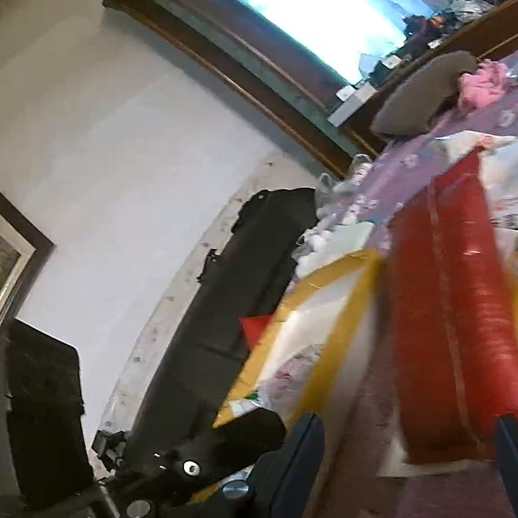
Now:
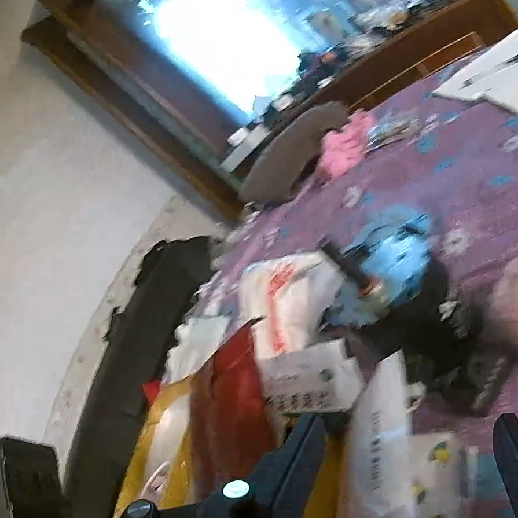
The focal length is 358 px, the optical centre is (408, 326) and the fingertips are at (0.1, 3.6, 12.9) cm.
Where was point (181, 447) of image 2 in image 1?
[341, 314]
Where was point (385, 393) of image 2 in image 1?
out of view
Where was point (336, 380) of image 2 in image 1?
out of view
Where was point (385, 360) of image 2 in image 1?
out of view
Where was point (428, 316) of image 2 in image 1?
out of view
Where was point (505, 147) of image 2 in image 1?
out of view
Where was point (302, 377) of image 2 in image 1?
out of view
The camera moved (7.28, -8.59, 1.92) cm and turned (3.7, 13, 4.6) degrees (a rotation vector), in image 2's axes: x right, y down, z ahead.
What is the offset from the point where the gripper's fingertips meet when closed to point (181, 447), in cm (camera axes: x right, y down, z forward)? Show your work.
Same point in image 1: (341, 314)
Lens distortion: too large to triangulate
Depth by eye ~ 23.2 cm
Right of the camera ~ -18.1 cm
Down from the camera ~ 9.6 cm
From the fingertips = (right, down, depth) - fingertips = (-18.1, 9.6, 23.2) - (0.1, 3.6, 12.9) = (-18.2, 6.0, 10.3) cm
If I closed now, would that point be between the fingertips? no
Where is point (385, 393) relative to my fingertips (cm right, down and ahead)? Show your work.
Same point in image 1: out of view, so can't triangulate
Depth by eye ~ 12.8 cm
Right of the camera = (x - centre x) * depth / focal length = (385 - 408) * 12.8 / 358 = -0.8 cm
Down from the camera = (y - centre y) * depth / focal length = (393 - 326) * 12.8 / 358 = 2.4 cm
From the fingertips = (right, down, depth) - fingertips = (-0.8, 2.4, 12.8) - (0.1, 3.6, 12.9) = (-0.9, -1.2, -0.1) cm
If I closed now, would that point be between the fingertips? maybe
